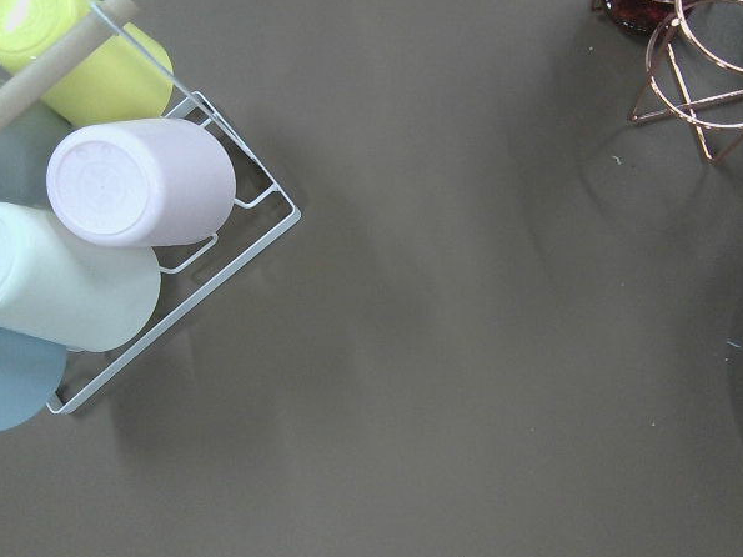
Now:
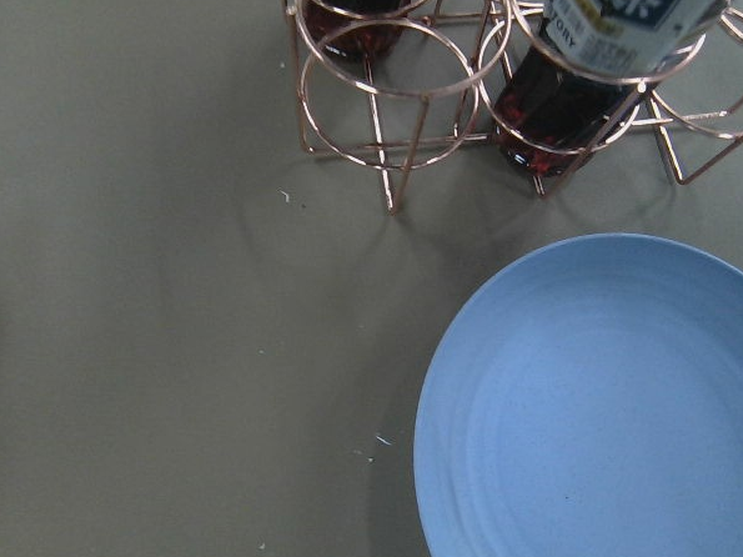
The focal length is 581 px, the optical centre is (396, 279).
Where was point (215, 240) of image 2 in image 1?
[568, 202]
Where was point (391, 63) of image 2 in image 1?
hidden
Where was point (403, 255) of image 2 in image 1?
[726, 194]
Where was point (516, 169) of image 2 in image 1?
out of view
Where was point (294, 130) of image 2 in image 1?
[614, 103]
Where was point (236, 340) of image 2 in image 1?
[601, 277]
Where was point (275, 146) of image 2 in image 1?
[600, 120]
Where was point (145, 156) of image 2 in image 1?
[500, 145]
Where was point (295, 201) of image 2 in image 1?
[625, 163]
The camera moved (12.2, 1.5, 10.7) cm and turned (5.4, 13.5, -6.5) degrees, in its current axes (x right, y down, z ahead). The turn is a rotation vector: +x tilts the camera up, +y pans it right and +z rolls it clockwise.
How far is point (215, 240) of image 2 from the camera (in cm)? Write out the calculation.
In image 1: (568, 202)
Lens distortion: small
Corrected for the turn = (568, 202) rotated by (-5.4, -13.5, 6.5) degrees = (430, 271)
Shift in x = 430 - 215 = 215 px
Pixels from centre = 430 - 396 = 34 px
Depth = (focal length × move right - pixels from centre × move ahead) / shift = (581 × 12.2 - 34 × 10.7) / 215 = (7088.2 - 363.8) / 215 = 6724.4 / 215 = 31.3 cm
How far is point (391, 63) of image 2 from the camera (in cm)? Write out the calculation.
In image 1: hidden, so can't triangulate
Estimated depth ≈ 35.9 cm
